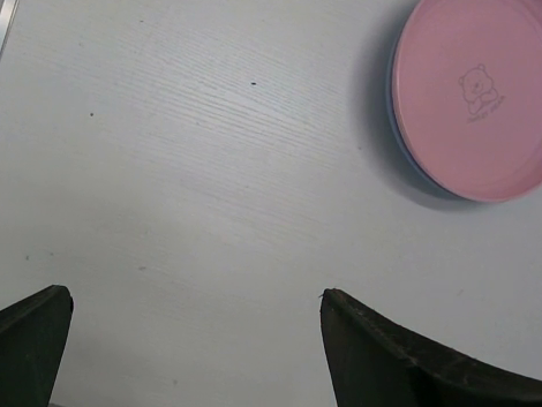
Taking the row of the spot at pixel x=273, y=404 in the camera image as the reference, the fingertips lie above it.
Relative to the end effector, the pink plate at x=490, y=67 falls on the right.
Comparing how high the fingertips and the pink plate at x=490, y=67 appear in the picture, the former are lower.
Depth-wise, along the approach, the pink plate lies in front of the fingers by 306 millimeters.
